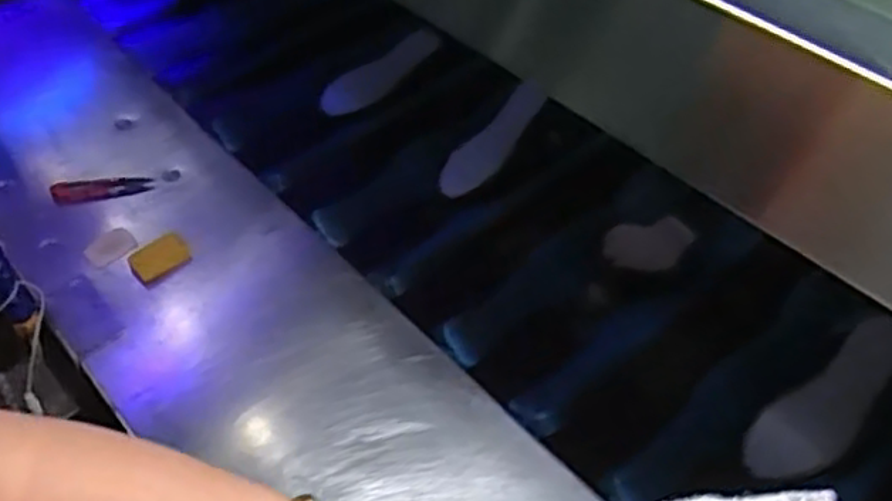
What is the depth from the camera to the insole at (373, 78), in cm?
104.0
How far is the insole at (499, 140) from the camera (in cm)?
92.9
